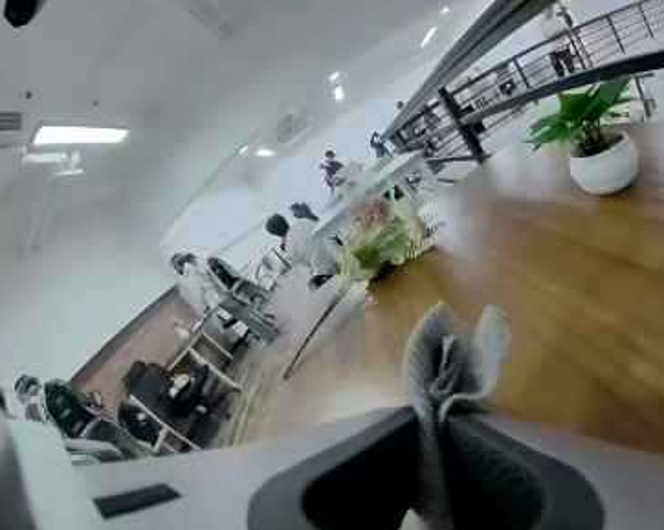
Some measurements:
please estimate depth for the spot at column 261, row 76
317.2 centimeters
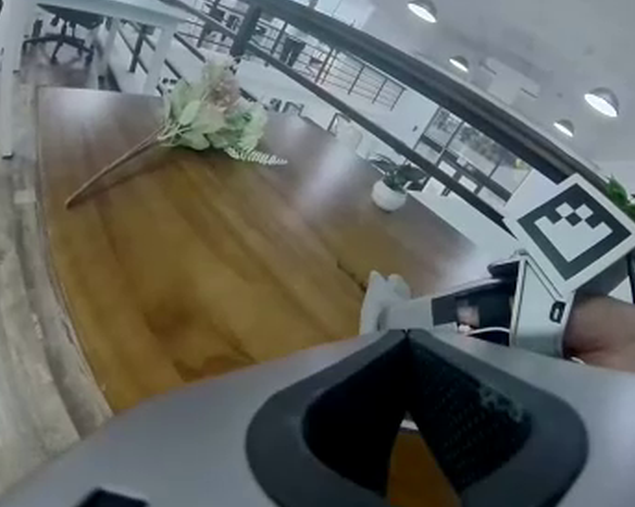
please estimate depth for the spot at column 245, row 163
39.8 centimeters
